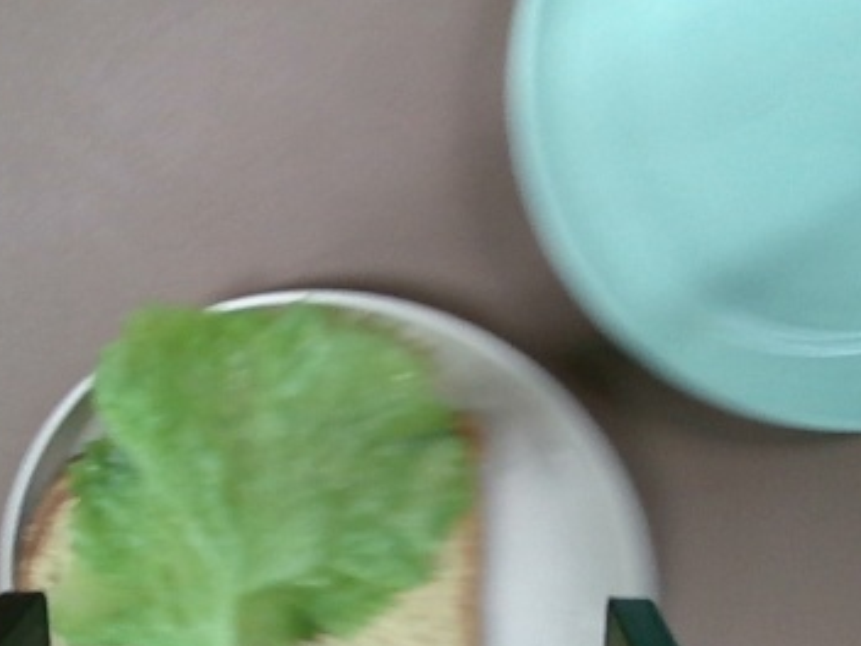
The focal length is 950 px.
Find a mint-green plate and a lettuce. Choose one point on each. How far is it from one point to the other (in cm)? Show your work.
Mint-green plate: pixel (842, 81), depth ~ 27.1 cm
Lettuce: pixel (277, 480), depth ~ 26.4 cm
Offset across the image ~ 19.7 cm
Depth offset = 27.1 - 26.4 = 0.7 cm
Total distance = sqrt(offset across the image**2 + depth offset**2) = sqrt(19.7**2 + 0.7**2) = 19.7 cm
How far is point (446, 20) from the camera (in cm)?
27.8
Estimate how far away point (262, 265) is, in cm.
29.7
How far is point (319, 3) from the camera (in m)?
0.280
